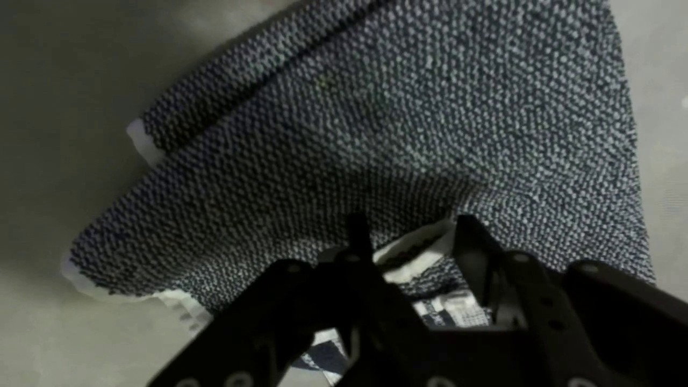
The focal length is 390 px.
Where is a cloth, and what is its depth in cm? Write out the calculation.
Location: (416, 112)
Opposite edges: (152, 168), (634, 128)
Span in pixels = sqrt((634 - 152)**2 + (168 - 128)**2) = 484 px
Real span ~ 19.7 cm
Depth = focal length * real span / span in pixels = 390 * 19.7 / 484 = 15.9 cm
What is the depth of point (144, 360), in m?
0.245
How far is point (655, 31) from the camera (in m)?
0.179
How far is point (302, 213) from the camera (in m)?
0.168
